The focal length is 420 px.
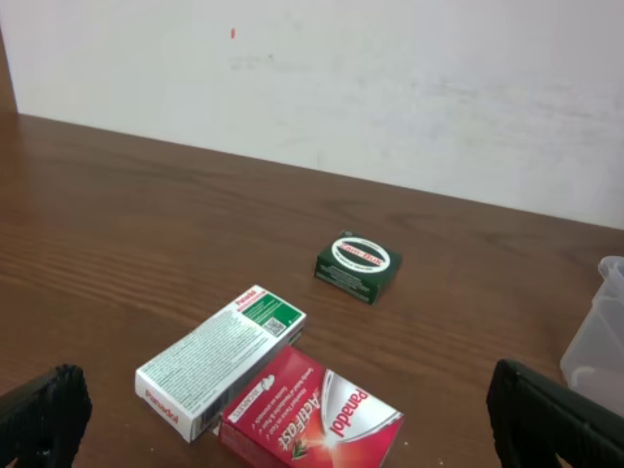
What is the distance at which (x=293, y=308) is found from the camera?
327mm

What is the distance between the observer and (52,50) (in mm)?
586

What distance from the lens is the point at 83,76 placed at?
0.60 meters

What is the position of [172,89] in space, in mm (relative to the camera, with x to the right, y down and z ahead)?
(-201, -208, 590)

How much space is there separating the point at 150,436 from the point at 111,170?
1.256 feet

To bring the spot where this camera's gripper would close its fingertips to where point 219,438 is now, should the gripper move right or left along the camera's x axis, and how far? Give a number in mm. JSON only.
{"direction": "left", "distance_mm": 47}

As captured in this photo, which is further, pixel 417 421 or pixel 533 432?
pixel 417 421

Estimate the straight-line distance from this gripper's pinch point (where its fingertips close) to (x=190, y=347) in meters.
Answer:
0.20

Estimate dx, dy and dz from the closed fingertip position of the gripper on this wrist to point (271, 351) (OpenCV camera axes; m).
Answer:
(-0.020, 0.047, 0.196)

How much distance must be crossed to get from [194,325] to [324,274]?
0.13m

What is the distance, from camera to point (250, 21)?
0.53 m

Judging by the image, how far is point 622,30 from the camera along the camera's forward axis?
1.605 ft

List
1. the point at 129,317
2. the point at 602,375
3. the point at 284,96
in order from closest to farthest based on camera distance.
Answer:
the point at 602,375 → the point at 129,317 → the point at 284,96

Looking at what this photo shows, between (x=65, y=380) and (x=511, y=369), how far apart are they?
9.2 centimetres

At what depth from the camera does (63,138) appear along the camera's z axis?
0.59m

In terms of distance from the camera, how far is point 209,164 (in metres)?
0.58

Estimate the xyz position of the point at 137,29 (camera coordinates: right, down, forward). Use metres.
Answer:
(-0.239, -0.280, 0.557)

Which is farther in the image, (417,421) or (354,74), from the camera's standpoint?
(354,74)

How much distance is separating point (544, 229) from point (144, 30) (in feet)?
1.94

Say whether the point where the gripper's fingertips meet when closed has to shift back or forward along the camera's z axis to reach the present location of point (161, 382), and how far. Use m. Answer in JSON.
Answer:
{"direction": "forward", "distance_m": 0.154}

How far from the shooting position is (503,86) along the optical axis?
530mm

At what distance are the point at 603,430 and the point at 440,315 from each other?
1.088ft

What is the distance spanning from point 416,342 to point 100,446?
0.795ft

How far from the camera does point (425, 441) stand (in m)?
0.28

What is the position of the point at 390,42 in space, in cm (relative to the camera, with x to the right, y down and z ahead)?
(9.4, -23.4, 52.2)

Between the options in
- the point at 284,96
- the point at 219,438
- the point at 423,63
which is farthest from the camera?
the point at 284,96

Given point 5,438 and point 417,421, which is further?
point 417,421
